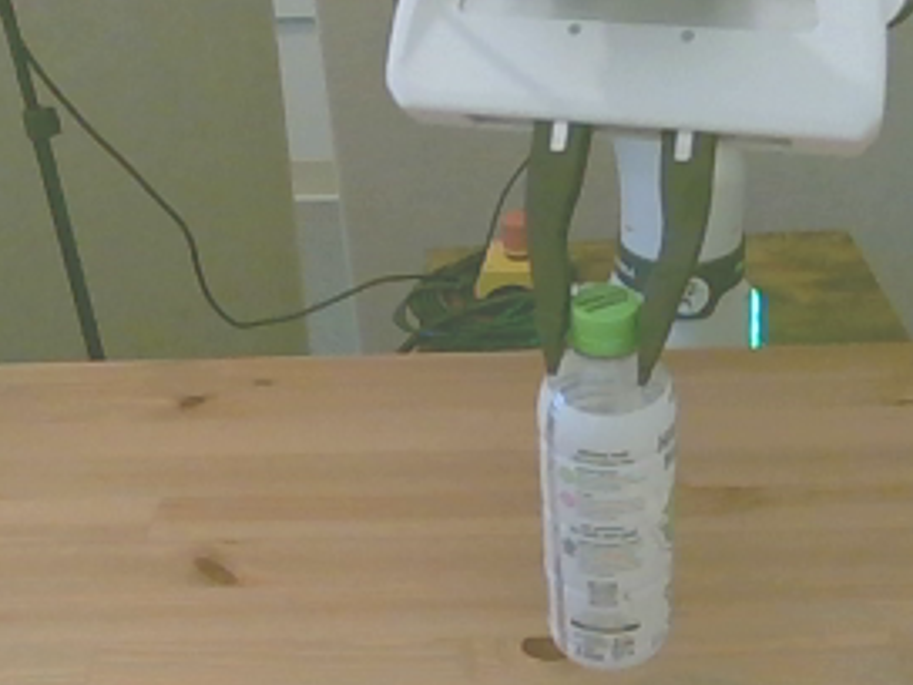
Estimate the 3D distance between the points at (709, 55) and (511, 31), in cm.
8.1
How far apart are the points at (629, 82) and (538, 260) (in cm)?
7.8
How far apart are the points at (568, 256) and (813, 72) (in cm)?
11.8
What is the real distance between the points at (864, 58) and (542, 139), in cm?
12.8
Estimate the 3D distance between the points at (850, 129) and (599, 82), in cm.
10.0
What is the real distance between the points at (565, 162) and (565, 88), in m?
0.03
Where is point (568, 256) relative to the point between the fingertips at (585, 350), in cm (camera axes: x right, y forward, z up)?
-0.7, -0.2, 3.8
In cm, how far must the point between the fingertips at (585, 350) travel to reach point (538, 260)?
4.2
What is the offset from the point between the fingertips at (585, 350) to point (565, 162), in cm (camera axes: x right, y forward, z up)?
-0.9, -0.9, 7.6
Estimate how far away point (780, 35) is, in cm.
50.7
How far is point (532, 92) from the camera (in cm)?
53.2
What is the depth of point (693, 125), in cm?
52.1
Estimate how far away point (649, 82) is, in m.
0.52
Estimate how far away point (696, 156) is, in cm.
52.2
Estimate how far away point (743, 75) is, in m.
0.51
